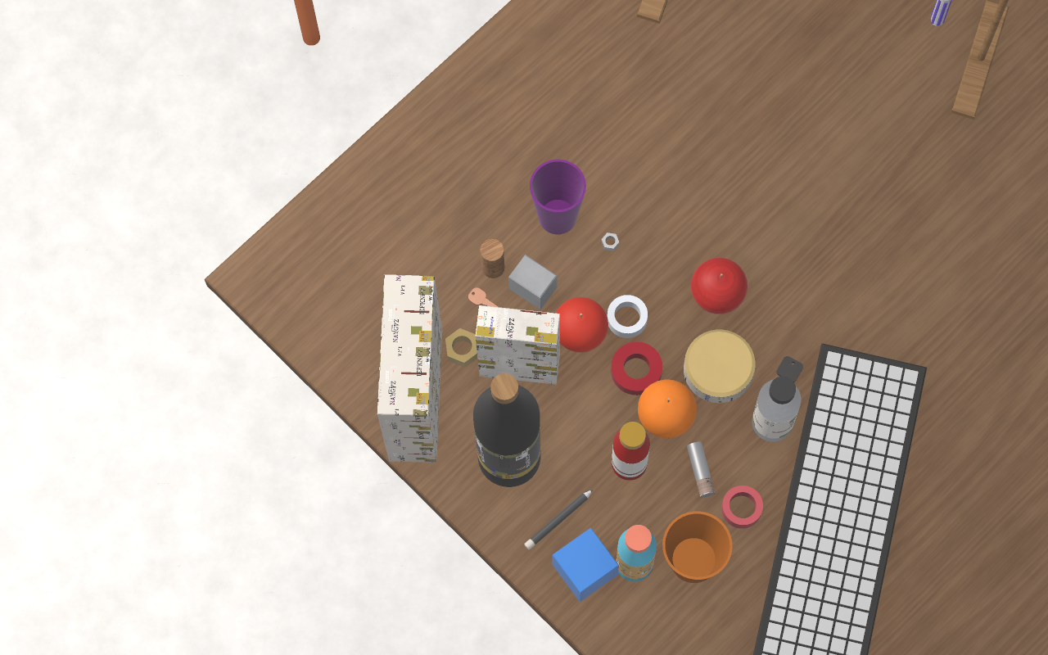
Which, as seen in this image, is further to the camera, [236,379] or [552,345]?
[236,379]

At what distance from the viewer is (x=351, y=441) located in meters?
3.797

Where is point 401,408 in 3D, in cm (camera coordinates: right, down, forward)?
(-13.8, 9.2, 279.8)

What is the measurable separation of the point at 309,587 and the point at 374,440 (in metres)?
0.779

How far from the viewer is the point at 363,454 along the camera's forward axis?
3.791m

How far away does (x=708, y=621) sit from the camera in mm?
2935

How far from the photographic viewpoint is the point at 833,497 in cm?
296.1

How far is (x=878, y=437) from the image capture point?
298.3cm

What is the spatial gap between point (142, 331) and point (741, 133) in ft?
3.808

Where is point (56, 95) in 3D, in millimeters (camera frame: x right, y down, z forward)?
(-747, -371, 3976)

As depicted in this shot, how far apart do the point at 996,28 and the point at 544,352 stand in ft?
2.282

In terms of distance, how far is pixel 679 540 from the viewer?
9.688 feet

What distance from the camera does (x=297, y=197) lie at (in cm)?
310.2

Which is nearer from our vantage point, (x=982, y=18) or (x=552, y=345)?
(x=552, y=345)

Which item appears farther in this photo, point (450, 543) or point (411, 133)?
point (450, 543)

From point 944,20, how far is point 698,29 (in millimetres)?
312

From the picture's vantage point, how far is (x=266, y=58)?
13.094 ft
